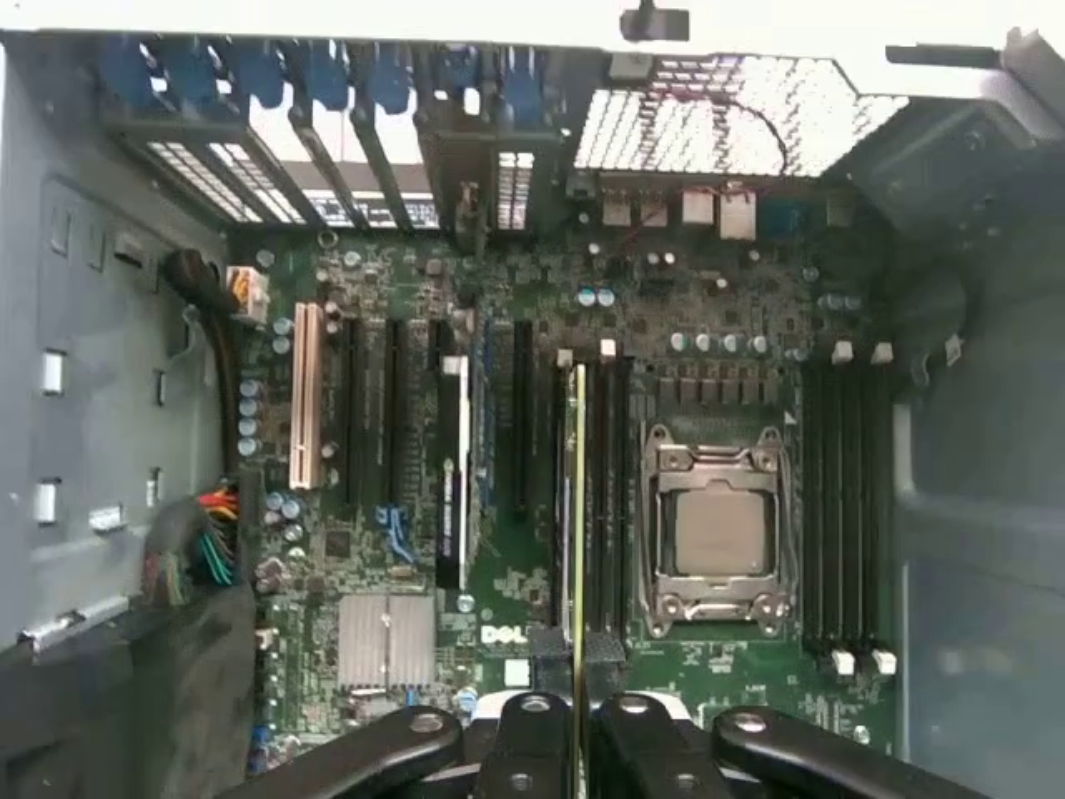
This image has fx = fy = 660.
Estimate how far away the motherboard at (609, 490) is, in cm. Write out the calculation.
True size ≈ 30.5 cm
Edges: (248, 501), (880, 483)
Apparent size = sqrt((880 - 248)^2 + (501 - 483)^2) = 632 px
Distance = focal length * true size / apparent size = 660 * 30.5 / 632 = 31.9 cm
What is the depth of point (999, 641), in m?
0.259
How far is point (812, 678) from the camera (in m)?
0.322
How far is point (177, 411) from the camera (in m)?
0.270
